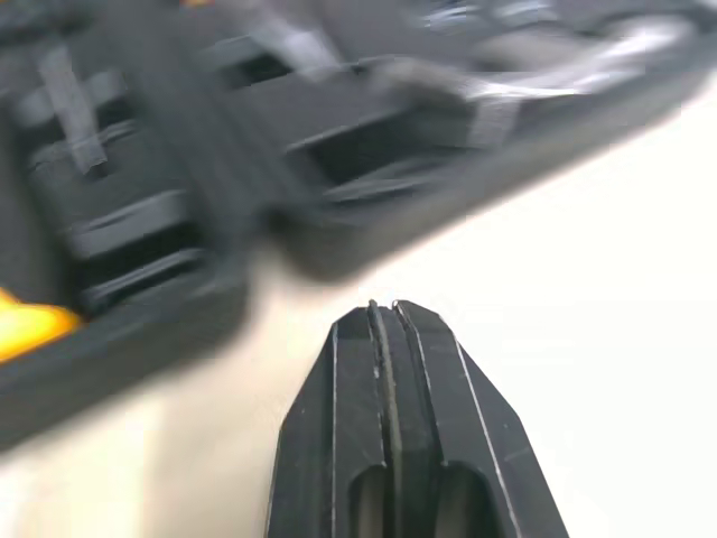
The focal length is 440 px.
Query: In this picture, how far from the camera is point x=98, y=275?
Result: roughly 4.0 in
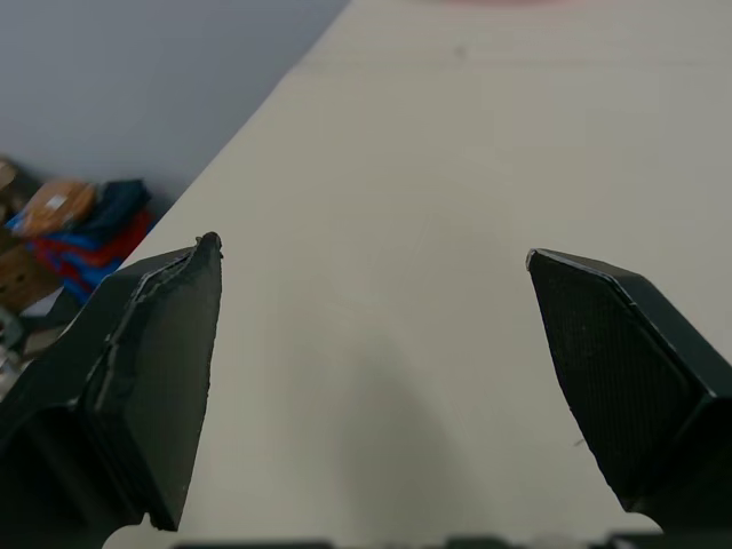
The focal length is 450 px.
Query: In this picture, how far from the camera is point x=79, y=331?
Result: roughly 2.4 in
